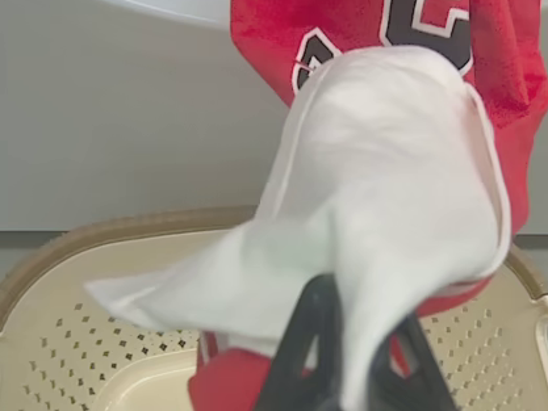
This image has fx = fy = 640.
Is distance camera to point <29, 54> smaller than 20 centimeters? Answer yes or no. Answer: No.
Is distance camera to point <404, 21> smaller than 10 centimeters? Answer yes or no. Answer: No.
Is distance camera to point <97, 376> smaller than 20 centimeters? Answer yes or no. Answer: No.
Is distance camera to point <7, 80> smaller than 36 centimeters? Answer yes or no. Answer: Yes.
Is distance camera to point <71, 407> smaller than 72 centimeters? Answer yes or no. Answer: Yes.
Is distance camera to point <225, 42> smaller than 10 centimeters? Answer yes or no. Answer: No.
